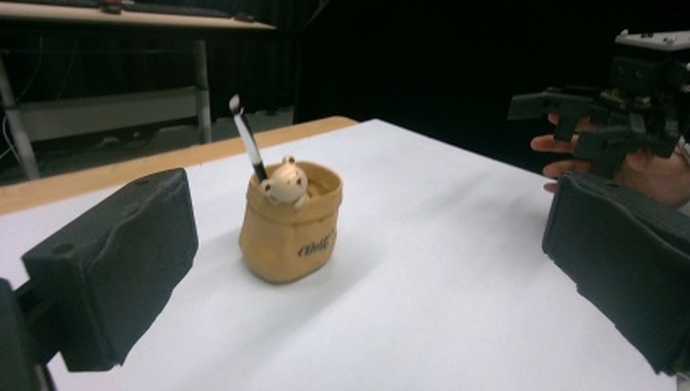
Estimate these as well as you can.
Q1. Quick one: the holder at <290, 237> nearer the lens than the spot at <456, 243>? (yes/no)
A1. Yes.

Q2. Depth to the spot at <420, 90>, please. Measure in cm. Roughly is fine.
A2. 114 centimetres.

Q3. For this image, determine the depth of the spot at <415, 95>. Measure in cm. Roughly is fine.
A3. 116 centimetres.

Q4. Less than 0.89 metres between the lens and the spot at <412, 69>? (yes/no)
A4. No.

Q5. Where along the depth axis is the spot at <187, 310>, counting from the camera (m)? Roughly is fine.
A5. 0.26 metres.

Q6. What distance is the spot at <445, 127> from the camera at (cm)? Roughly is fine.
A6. 110 centimetres.

